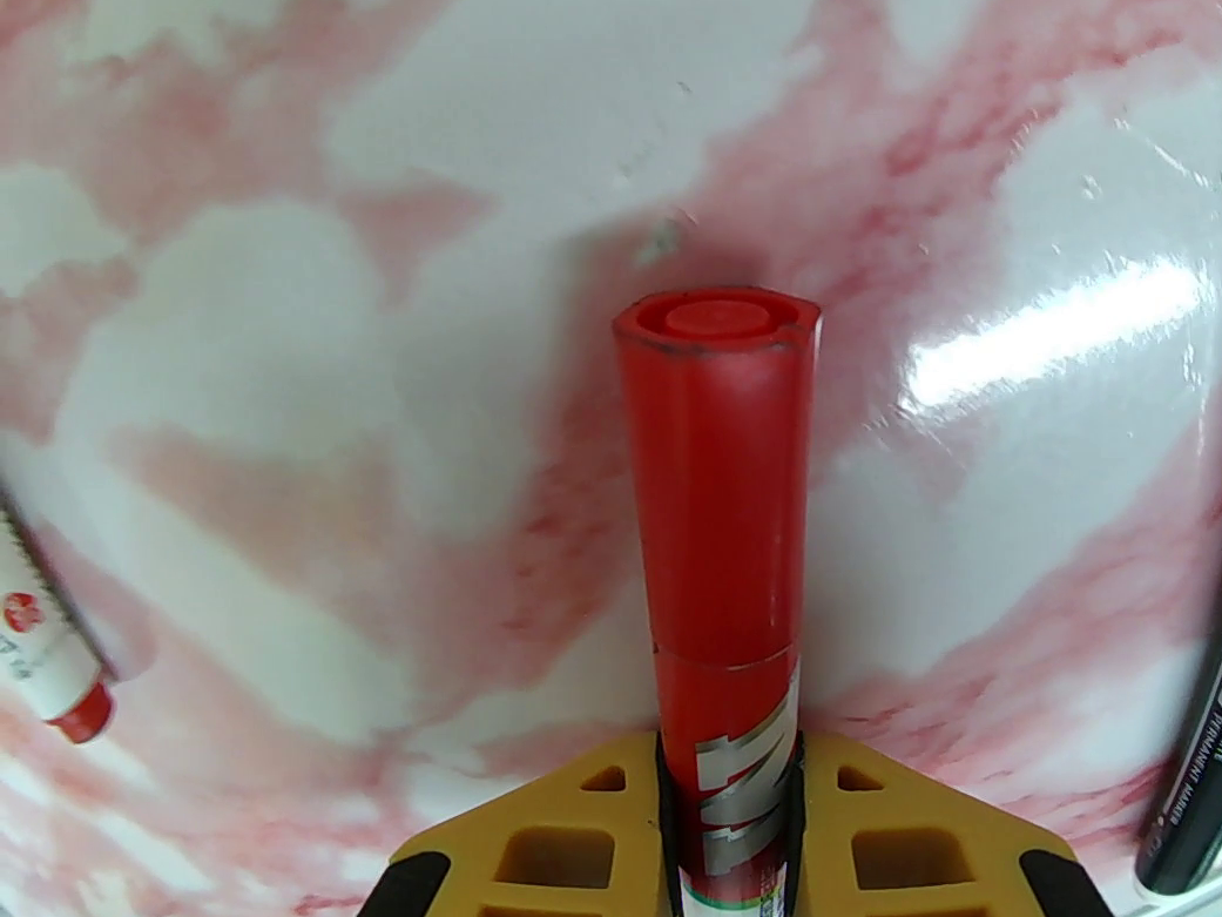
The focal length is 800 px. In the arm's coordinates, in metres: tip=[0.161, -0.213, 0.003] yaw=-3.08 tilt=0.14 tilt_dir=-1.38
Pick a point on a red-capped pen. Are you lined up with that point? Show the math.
Red-capped pen: at (718, 525)
Where the gripper would land: (687, 740)
Offset right in the picture ≈ 0.004 m
Offset up in the picture ≈ 0.043 m
Picture right, in the arm's axes = (cos(yaw), sin(yaw)) = (cos(-3.08), sin(-3.08)) = (-0.998, -0.062)
Picture up, in the arm's axes = (-sin(yaw), cos(yaw)) = (0.062, -0.998)
Move = offset right × picture right + offset up × picture up = 0.004 × (-0.998, -0.062) + 0.043 × (0.062, -0.998) = (-0.001, -0.043) m
Goal = tip + move = (0.161, -0.213) + (-0.001, -0.043) = (0.160, -0.256) m
Distance to move = √((-0.001)² + (-0.043)²) = 0.043 m
Lined up (within 0.02 m)? 0.043 ≥ 0.02, so no
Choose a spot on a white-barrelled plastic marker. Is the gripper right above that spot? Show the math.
White-barrelled plastic marker: at (734, 875)
Where the gripper would land: (687, 740)
Offset right in the picture ≈ 0.006 m
Offset up in the picture ≈ -0.007 m
Picture right, in the arm's axes = (cos(yaw), sin(yaw)) = (cos(-3.08), sin(-3.08)) = (-0.998, -0.062)
Picture up, in the arm's axes = (-sin(yaw), cos(yaw)) = (0.062, -0.998)
Move = offset right × picture right + offset up × picture up = 0.006 × (-0.998, -0.062) + (-0.007) × (0.062, -0.998) = (-0.006, 0.007) m
Goal = tip + move = (0.161, -0.213) + (-0.006, 0.007) = (0.155, -0.206) m
Distance to move = √((-0.006)² + 0.007²) = 0.009 m
Lined up (within 0.02 m)? 0.009 < 0.02, so yes
